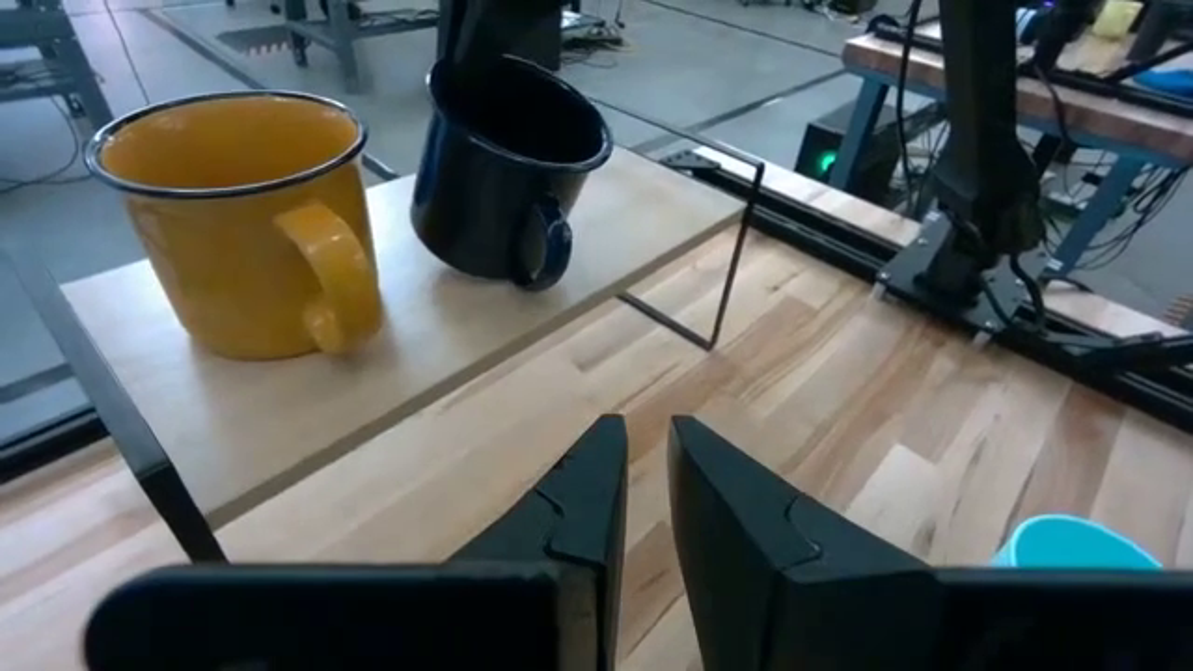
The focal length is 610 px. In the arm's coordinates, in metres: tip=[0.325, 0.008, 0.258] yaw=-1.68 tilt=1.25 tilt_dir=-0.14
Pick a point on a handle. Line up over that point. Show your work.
Handle: at (342, 315)
Spot straight below the gripper: below the image
Offset right in the image ~ -0.117 m
Offset up in the image ~ 0.136 m
Image right, in the arm's axes = (cos(yaw), sin(yaw)) = (cos(-1.68), sin(-1.68)) = (-0.109, -0.994)
Image up, in the arm's axes = (-sin(yaw), cos(yaw)) = (0.994, -0.109)
Move = offset right * image right + offset up * image up = -0.117 * (-0.109, -0.994) + 0.136 * (0.994, -0.109) = (0.148, 0.101) m
Target = tip + move = (0.325, 0.008) + (0.148, 0.101) = (0.473, 0.109) m
Length of the move = sqrt(0.148**2 + 0.101**2) = 0.179 m
Lined up to begin with (within 0.02 m)? 0.179 >= 0.02, so no
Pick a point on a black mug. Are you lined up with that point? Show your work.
Black mug: at (519, 133)
Spot straight below the gripper: below the image
Offset right in the image ~ -0.058 m
Offset up in the image ~ 0.297 m
Image right, in the arm's axes = (cos(yaw), sin(yaw)) = (cos(-1.68), sin(-1.68)) = (-0.109, -0.994)
Image up, in the arm's axes = (-sin(yaw), cos(yaw)) = (0.994, -0.109)
Move = offset right * image right + offset up * image up = -0.058 * (-0.109, -0.994) + 0.297 * (0.994, -0.109) = (0.302, 0.025) m
Target = tip + move = (0.325, 0.008) + (0.302, 0.025) = (0.627, 0.033) m
Length of the move = sqrt(0.302**2 + 0.025**2) = 0.303 m
Lined up (within 0.02 m)? 0.303 >= 0.02, so no
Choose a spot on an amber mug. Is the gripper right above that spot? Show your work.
Amber mug: at (230, 164)
Spot straight below the gripper: below the image
Offset right in the image ~ -0.196 m
Offset up in the image ~ 0.219 m
Image right, in the arm's axes = (cos(yaw), sin(yaw)) = (cos(-1.68), sin(-1.68)) = (-0.109, -0.994)
Image up, in the arm's axes = (-sin(yaw), cos(yaw)) = (0.994, -0.109)
Move = offset right * image right + offset up * image up = -0.196 * (-0.109, -0.994) + 0.219 * (0.994, -0.109) = (0.239, 0.171) m
Target = tip + move = (0.325, 0.008) + (0.239, 0.171) = (0.564, 0.179) m
Length of the move = sqrt(0.239**2 + 0.171**2) = 0.294 m
Lined up (within 0.02 m)? 0.294 >= 0.02, so no
